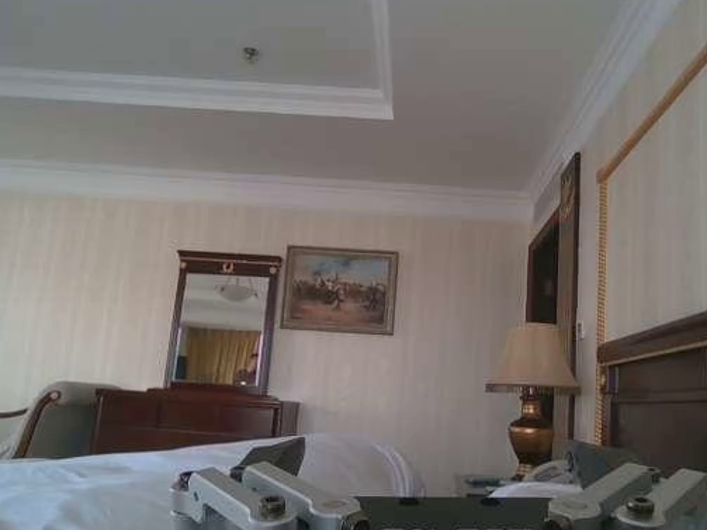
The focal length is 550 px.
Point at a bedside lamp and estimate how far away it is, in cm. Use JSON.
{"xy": [533, 369], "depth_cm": 243.8}
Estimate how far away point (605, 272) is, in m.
2.32
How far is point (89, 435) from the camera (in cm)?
345.8
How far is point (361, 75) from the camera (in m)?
2.89
